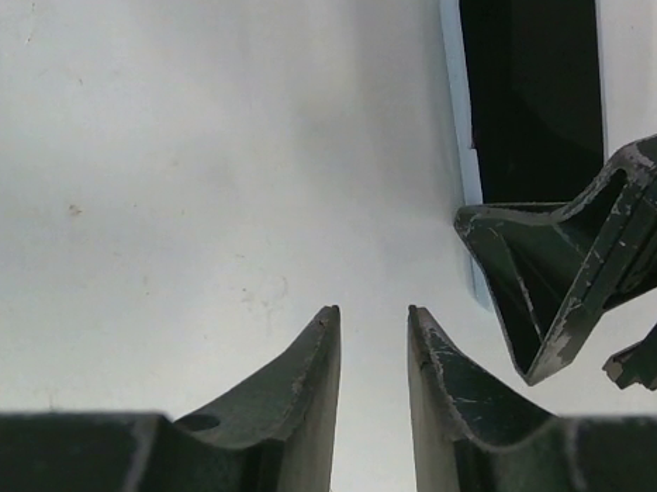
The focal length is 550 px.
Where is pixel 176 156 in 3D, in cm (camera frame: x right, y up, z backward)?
(-5.3, 3.1, -19.5)

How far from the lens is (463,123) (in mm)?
224

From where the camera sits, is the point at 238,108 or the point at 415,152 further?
the point at 415,152

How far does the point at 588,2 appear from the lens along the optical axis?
0.227 m

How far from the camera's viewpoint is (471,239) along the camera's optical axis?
0.726 ft

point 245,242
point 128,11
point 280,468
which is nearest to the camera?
point 280,468

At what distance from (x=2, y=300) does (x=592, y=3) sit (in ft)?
0.848

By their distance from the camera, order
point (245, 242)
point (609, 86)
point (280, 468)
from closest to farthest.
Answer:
1. point (280, 468)
2. point (245, 242)
3. point (609, 86)

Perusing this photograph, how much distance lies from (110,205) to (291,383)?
4.94 inches

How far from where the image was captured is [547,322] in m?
0.181

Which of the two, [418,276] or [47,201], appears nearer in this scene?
[47,201]

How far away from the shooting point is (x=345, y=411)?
0.776 feet

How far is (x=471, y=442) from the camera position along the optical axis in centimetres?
5.9

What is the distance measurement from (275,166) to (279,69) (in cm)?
3.5

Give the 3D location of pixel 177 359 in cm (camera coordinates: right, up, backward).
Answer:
(-5.6, -4.2, -20.7)

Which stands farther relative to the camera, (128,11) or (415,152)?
(415,152)

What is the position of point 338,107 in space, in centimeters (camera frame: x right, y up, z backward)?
(0.4, 5.3, -21.0)

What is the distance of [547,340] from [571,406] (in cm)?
14.3

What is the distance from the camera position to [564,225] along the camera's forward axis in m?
0.164

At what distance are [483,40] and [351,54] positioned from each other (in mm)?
55

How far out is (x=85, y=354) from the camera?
19.7cm

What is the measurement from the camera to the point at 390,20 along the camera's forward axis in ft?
0.691

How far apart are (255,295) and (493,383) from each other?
13.6 centimetres
